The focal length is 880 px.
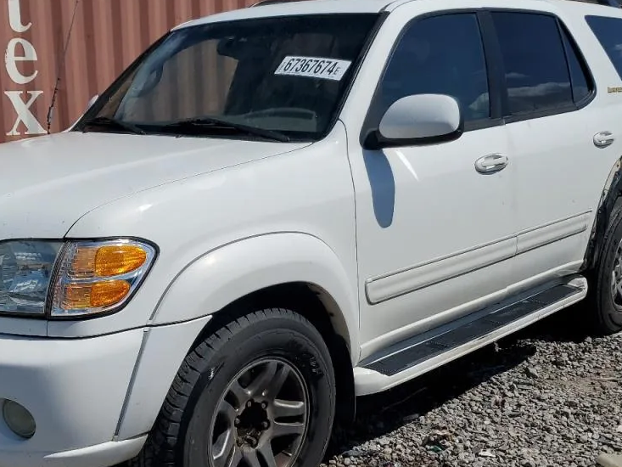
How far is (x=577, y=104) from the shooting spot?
4743 millimetres

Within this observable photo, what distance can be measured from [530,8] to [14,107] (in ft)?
11.9

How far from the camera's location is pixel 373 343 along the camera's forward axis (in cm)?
347

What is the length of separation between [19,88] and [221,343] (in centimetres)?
420

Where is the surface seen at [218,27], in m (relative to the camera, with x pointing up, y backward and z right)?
(0.97, -4.19, -0.44)

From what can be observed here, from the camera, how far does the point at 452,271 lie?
12.5 feet

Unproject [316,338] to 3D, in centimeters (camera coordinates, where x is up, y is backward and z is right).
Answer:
(-37, -307, 2)

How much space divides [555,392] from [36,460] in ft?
9.30

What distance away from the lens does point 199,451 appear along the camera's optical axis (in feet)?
8.86

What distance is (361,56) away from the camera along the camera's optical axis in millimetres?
3530

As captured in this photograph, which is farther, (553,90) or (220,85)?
(553,90)

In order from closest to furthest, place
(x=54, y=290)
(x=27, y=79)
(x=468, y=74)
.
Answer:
(x=54, y=290)
(x=468, y=74)
(x=27, y=79)

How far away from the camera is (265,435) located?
298 centimetres

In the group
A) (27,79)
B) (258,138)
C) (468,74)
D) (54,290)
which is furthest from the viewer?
(27,79)

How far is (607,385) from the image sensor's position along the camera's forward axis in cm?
459

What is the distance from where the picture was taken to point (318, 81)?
11.6 ft

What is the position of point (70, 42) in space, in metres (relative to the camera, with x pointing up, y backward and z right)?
(1.44, -6.54, -1.81)

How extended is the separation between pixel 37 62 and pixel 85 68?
44 cm

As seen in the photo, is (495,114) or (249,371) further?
(495,114)

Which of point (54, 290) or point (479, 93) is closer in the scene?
point (54, 290)

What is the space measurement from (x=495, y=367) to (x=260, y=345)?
7.79ft

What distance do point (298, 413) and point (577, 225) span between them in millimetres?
2283

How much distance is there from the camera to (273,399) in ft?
9.81
